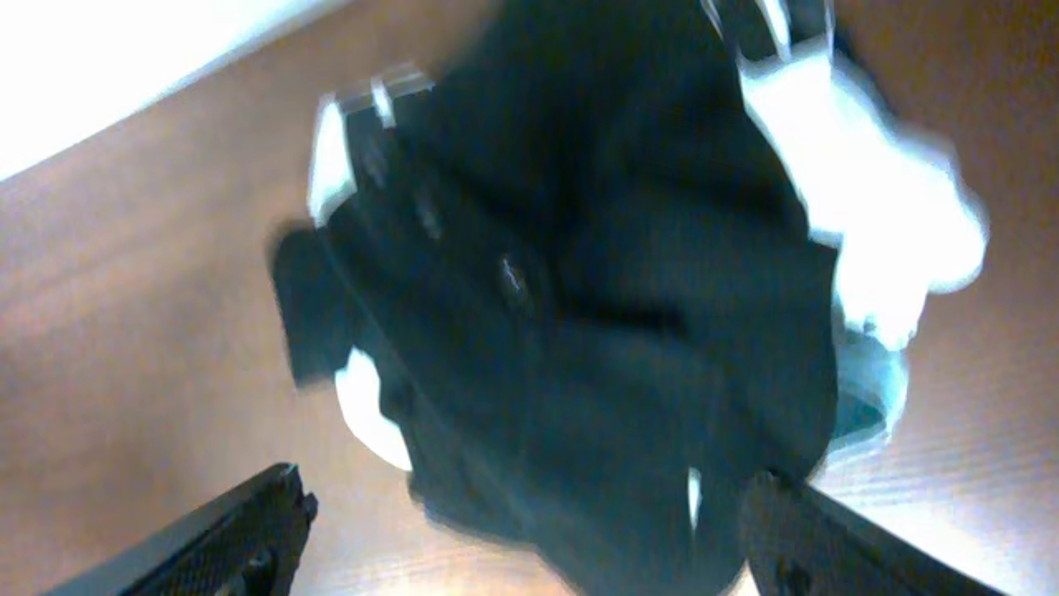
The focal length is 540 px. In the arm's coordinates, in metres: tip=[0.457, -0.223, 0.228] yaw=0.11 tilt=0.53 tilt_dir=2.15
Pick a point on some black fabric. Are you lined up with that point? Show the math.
Black fabric: pixel (586, 300)
Spot straight below the gripper: (604, 396)
Error right in the picture: about -0.009 m
Error up in the picture: about 0.038 m
Picture right, in the arm's axes = (cos(yaw), sin(yaw)) = (cos(0.11), sin(0.11)) = (0.994, 0.110)
Picture up, in the arm's axes = (-sin(yaw), cos(yaw)) = (-0.110, 0.994)
Move = error right * picture right + error up * picture up = -0.009 * (0.994, 0.110) + 0.038 * (-0.110, 0.994) = (-0.013, 0.037) m
Target = tip + move = (0.457, -0.223) + (-0.013, 0.037) = (0.444, -0.186) m
Distance to move = sqrt((-0.013)^2 + 0.037^2) = 0.039 m
Lined up (within 0.02 m)? 0.039 >= 0.02, so no
